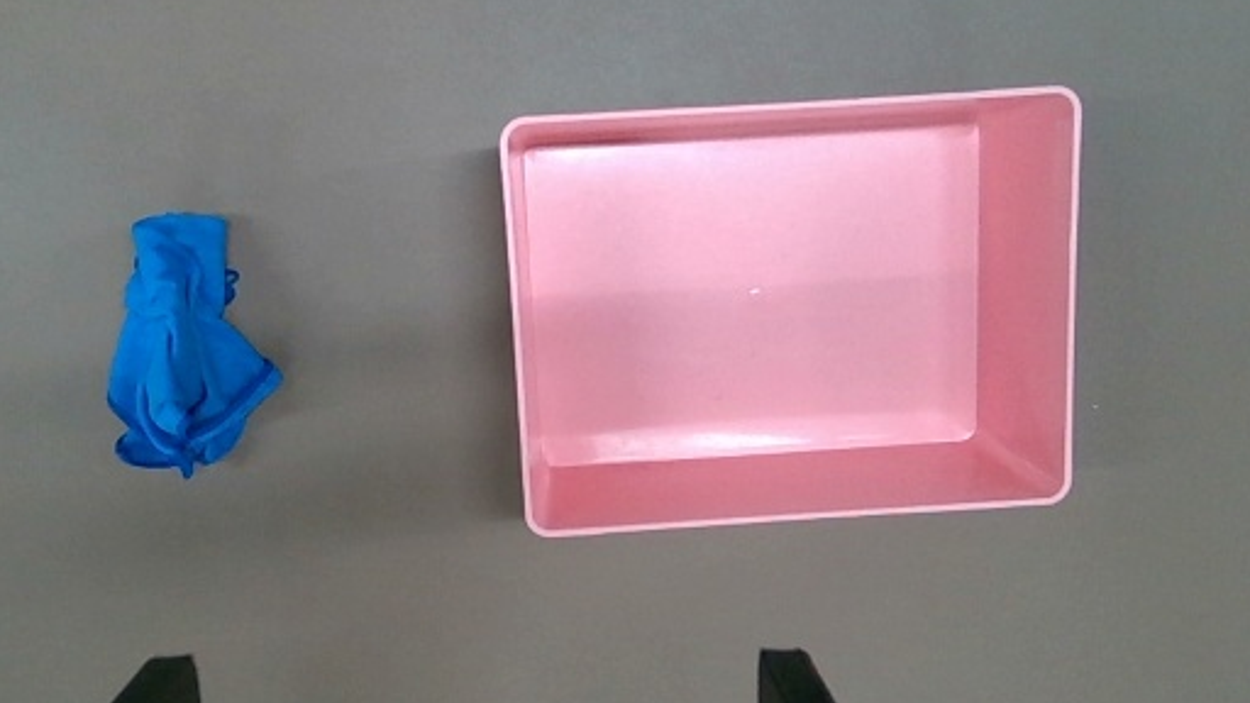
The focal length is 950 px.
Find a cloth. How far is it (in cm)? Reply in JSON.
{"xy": [186, 377], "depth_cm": 57.9}
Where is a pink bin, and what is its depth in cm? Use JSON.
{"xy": [794, 311], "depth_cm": 63.1}
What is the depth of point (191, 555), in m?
0.655
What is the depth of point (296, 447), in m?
0.644
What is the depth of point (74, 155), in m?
0.611
